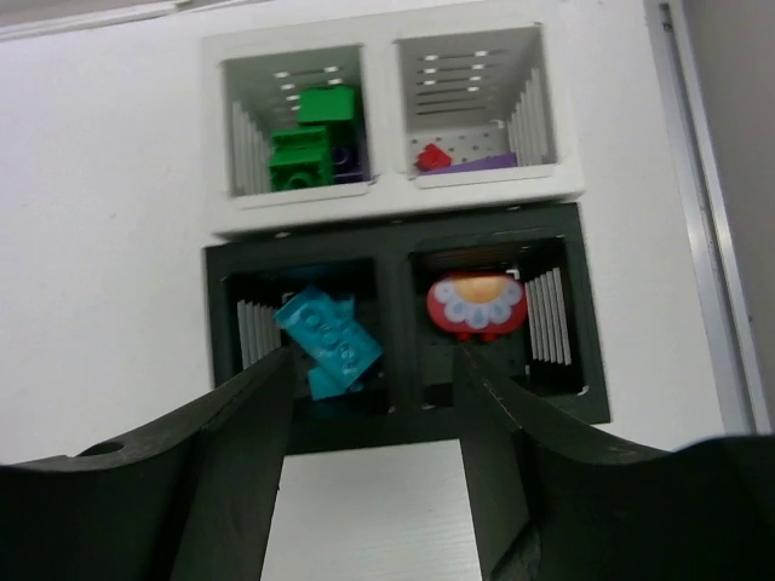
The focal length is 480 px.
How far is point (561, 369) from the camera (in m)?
0.252
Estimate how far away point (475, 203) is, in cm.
23.3
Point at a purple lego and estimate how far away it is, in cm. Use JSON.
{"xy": [499, 160], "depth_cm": 30.7}
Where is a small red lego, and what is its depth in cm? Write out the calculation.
Location: (431, 157)
Opposite edges: (418, 157), (451, 157)
Size in the image = 451 - 418 = 33 px
True size ~ 2.2 cm
Depth = focal length * true size / size in the image = 480 * 2.2 / 33 = 32.0 cm
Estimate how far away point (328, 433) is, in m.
0.226
